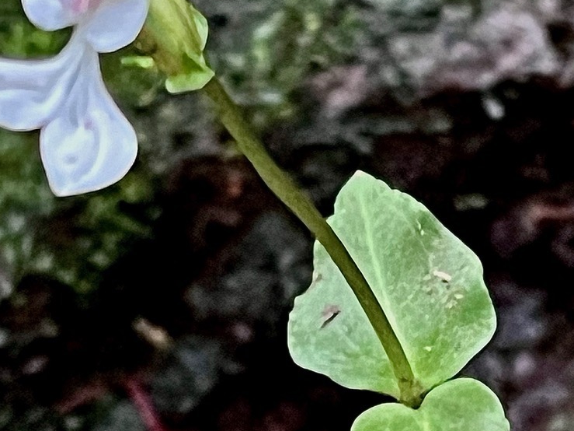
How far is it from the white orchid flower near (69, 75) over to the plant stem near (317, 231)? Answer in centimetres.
2.1cm.
